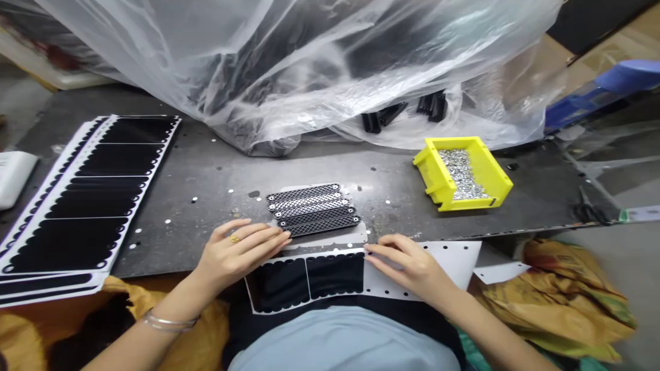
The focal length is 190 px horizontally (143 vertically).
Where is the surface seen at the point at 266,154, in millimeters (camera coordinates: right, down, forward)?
(-136, -88, 396)

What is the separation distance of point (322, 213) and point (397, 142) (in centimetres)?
27.7

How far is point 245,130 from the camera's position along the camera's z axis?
14.33 inches

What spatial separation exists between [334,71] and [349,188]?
30.8 centimetres

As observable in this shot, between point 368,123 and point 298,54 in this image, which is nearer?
point 298,54

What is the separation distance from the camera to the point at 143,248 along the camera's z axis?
1.028ft

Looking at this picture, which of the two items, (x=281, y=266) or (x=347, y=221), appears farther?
(x=281, y=266)

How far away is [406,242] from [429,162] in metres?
0.21

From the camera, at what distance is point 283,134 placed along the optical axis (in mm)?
355

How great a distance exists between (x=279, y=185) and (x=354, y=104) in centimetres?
24.5

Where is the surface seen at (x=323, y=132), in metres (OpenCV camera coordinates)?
(-0.016, -0.165, 0.442)

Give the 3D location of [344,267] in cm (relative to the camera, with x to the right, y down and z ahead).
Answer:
(3.6, 27.6, 49.1)

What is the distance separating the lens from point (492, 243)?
2.053ft

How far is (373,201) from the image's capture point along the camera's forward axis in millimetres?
381

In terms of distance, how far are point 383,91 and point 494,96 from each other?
0.38m

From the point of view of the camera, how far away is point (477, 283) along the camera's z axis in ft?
2.14

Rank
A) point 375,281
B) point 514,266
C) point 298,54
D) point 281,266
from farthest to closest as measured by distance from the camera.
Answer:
point 514,266
point 281,266
point 375,281
point 298,54

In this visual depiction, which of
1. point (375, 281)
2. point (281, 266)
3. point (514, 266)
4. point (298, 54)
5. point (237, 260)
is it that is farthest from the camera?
point (514, 266)

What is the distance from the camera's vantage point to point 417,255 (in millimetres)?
271

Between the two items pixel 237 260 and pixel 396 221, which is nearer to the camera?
pixel 237 260

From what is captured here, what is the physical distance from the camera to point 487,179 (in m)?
0.36

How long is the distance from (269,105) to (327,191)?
23.2 cm

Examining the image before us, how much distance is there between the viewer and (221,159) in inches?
15.77
